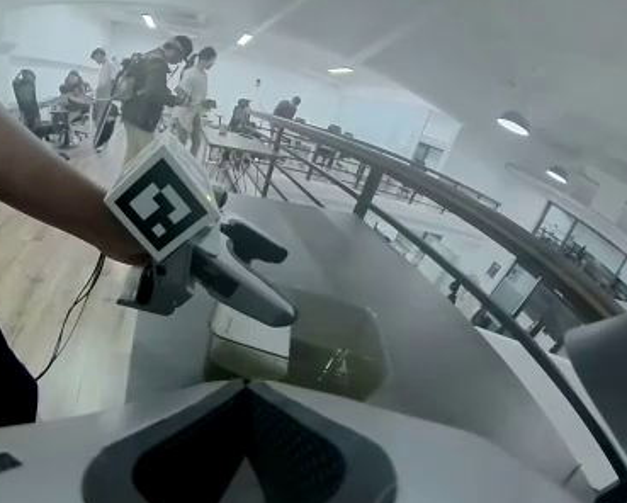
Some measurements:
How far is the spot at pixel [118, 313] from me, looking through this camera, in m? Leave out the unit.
1.074
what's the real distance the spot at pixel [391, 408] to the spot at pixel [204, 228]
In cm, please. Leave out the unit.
37.7
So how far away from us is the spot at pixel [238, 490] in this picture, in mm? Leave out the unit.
198
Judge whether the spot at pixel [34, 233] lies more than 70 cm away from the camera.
Yes
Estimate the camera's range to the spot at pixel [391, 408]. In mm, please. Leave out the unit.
367
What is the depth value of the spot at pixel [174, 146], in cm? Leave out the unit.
16.9
